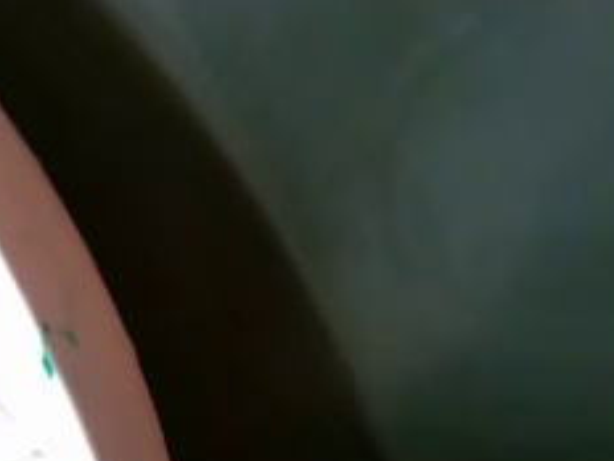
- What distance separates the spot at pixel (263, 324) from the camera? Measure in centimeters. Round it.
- 9 centimeters
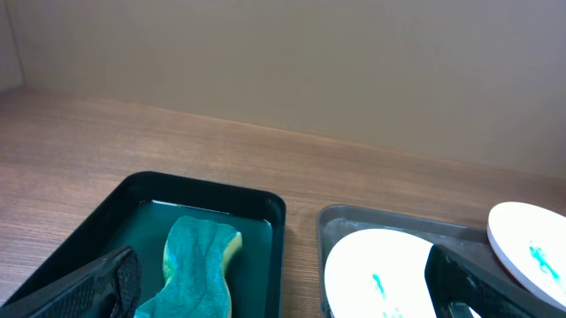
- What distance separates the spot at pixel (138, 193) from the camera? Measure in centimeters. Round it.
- 34 centimeters
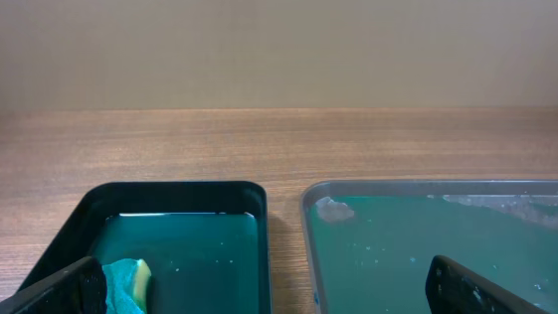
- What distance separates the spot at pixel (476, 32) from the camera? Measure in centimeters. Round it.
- 57 centimeters
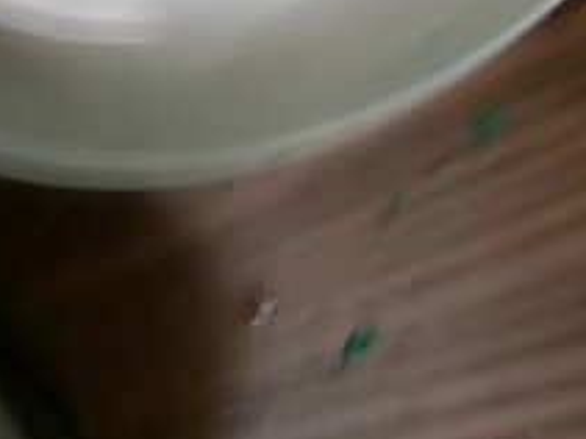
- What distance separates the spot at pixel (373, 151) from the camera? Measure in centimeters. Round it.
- 14 centimeters
